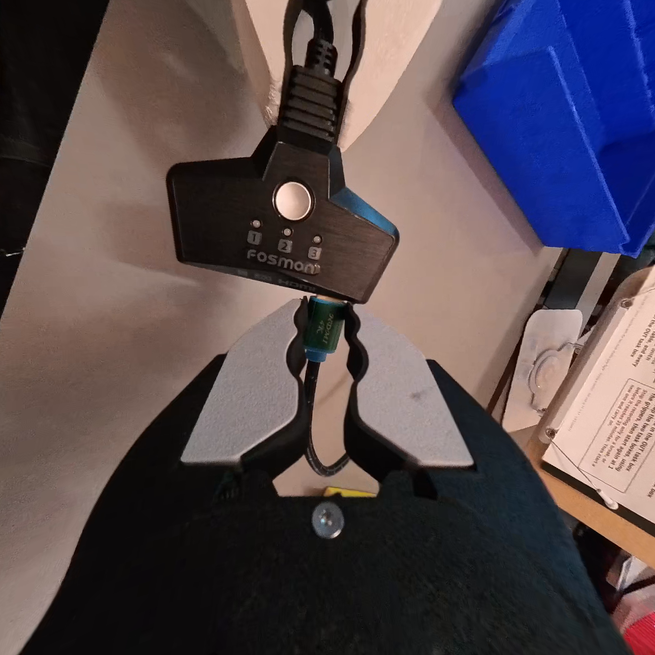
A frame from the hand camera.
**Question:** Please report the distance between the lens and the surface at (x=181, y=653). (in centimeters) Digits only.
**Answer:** 3.7

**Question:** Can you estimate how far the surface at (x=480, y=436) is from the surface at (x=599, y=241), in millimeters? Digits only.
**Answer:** 431

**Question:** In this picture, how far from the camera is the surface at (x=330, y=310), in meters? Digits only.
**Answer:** 0.133

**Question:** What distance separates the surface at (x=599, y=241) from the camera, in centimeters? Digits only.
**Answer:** 34.5

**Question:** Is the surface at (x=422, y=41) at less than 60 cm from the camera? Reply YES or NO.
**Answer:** YES

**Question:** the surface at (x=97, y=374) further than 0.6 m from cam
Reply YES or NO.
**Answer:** NO

